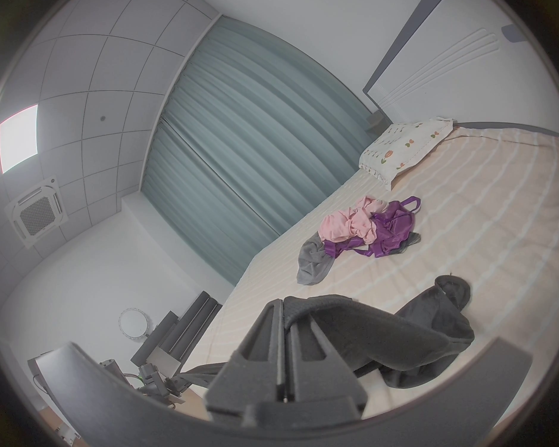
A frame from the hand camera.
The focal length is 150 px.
Q1. From the camera, how far is the spot at pixel [235, 163]?
a) 1.75 meters
b) 1.23 meters
A1. a)

Q2. Depth reading at the spot at pixel [273, 220]?
a) 1.10 meters
b) 1.96 meters
A2. b)

Q3. From where this photo was taken, how far away is the spot at pixel [196, 201]?
a) 2.17 meters
b) 1.08 meters
A3. a)

Q4. Tell me the distance between the spot at pixel [273, 220] and the spot at pixel [196, 201].
a) 1.24 meters
b) 0.16 meters
c) 0.63 meters
d) 0.32 meters
A4. a)

Q5. The spot at pixel [206, 205] — depth?
a) 1.04 meters
b) 2.15 meters
c) 0.50 meters
d) 4.46 meters
A5. b)

Q6. does the spot at pixel [220, 230] sit further than 1.8 meters away from the lens
a) No
b) Yes
A6. b)

Q7. Distance of the spot at pixel [212, 214] from the lens?
a) 1.14 meters
b) 2.20 meters
c) 4.23 meters
A7. b)

Q8. Is the spot at pixel [272, 235] more distant from the camera than 0.9 meters?
a) No
b) Yes
A8. b)

